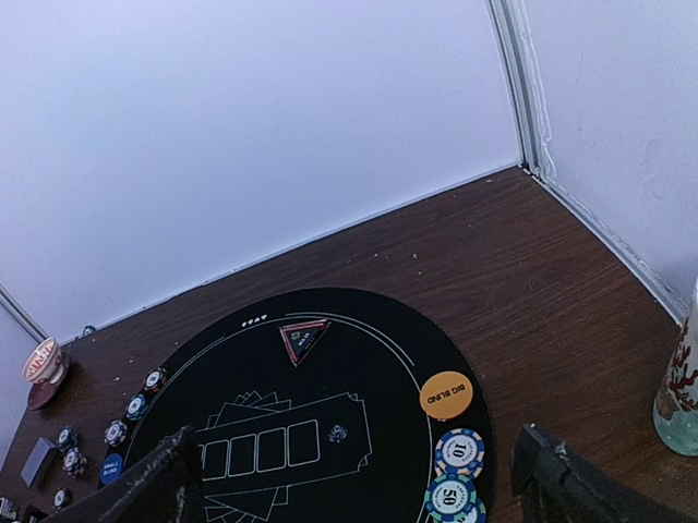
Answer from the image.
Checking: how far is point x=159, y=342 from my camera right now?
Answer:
That's 550 mm.
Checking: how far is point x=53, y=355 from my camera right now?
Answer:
That's 555 mm.
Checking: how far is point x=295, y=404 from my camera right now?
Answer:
That's 364 mm.
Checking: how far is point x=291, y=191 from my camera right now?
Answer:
That's 586 mm.
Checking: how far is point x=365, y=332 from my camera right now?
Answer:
That's 407 mm.
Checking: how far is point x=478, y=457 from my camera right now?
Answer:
That's 250 mm.
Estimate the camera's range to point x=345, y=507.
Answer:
The depth is 260 mm.
